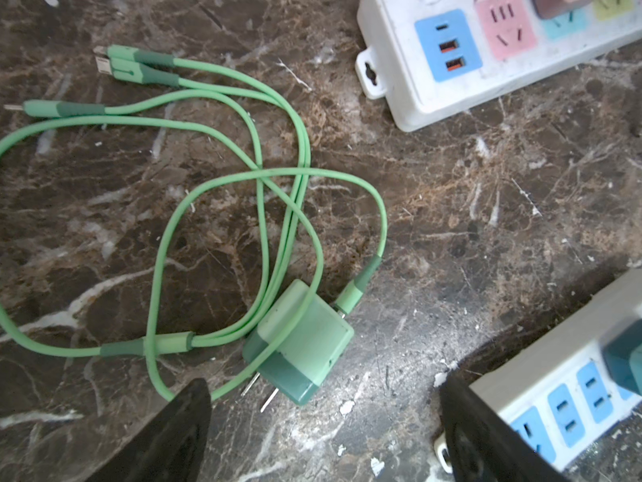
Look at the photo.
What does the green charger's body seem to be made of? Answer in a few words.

Smooth plastic

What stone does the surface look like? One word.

Marble

How far away does the small white power strip at (561, 376) sit from the point where this was shot?

about 15.7 cm

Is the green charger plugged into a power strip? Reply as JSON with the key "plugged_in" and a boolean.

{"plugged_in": false}

